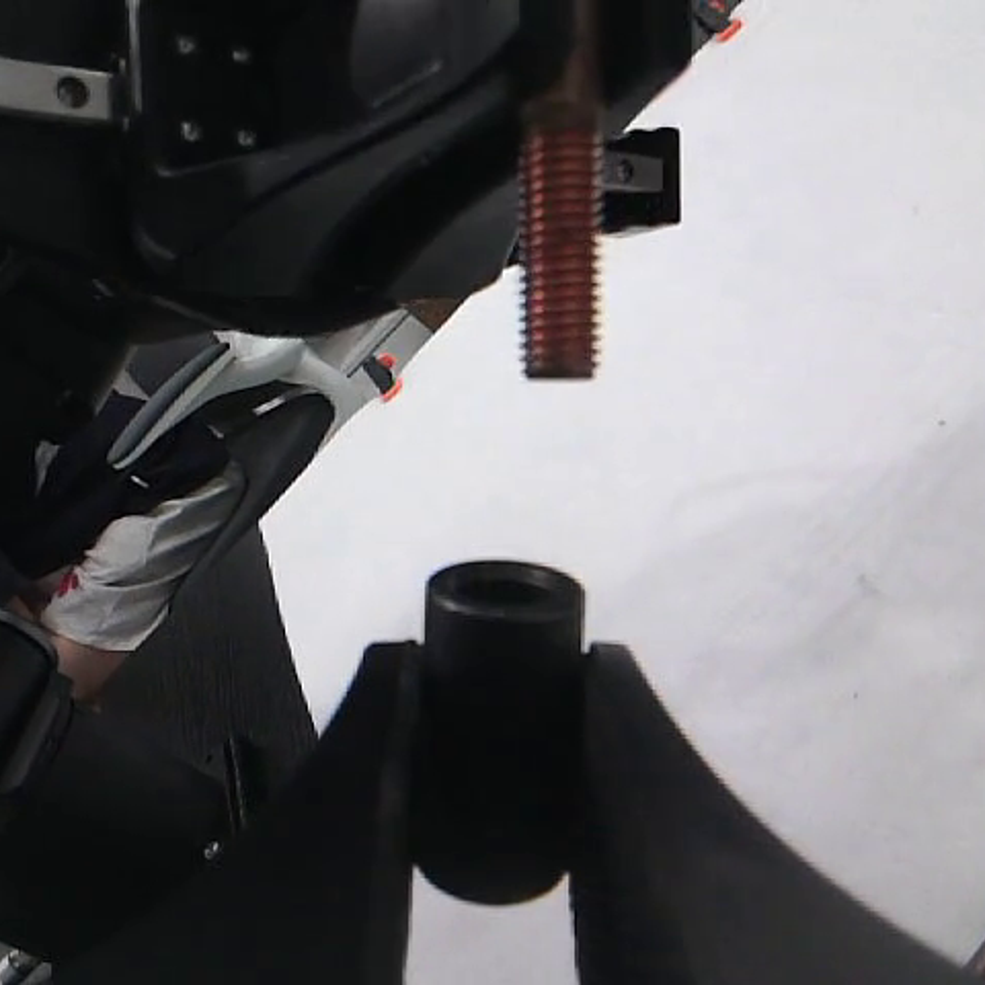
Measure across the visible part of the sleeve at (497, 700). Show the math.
Physical span: about 3.9 cm
Edge pixels: (492, 904), (502, 561)
Span in pixels = sqrt((502 - 492)^2 + (904 - 561)^2) = 343 px
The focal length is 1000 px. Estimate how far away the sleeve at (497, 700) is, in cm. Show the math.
Distance from the camera = focal length * physical span / span in pixels = 1000 * 3.9 / 343 = 11.4 cm
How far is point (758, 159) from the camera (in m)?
0.53
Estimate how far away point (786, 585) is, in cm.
33.2
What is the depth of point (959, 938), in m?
0.23
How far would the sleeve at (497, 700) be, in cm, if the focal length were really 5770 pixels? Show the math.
Distance from the camera = focal length * physical span / span in pixels = 5770 * 3.9 / 343 = 65.6 cm
